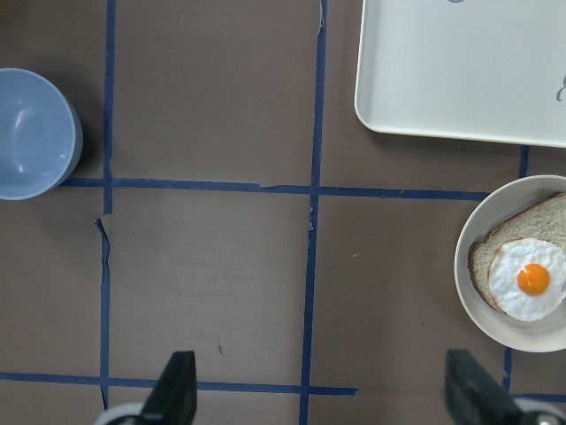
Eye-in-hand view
What's the 3D distance the spot at (x=445, y=235) to the spot at (x=443, y=88)?
0.170 m.
The spot at (x=317, y=364) and the spot at (x=440, y=234): distance?
0.214 m.
How far off is the spot at (x=445, y=235) from whoever took this picture?
0.481 m.
Distance from camera to the spot at (x=453, y=252): does it exceed 0.8 m? (Y/N)
N.
0.3 m — is the spot at (x=298, y=316) closer than that to the camera? (Y/N)
N.
I want to know how far the spot at (x=443, y=88) is from the camera.
0.470 m.
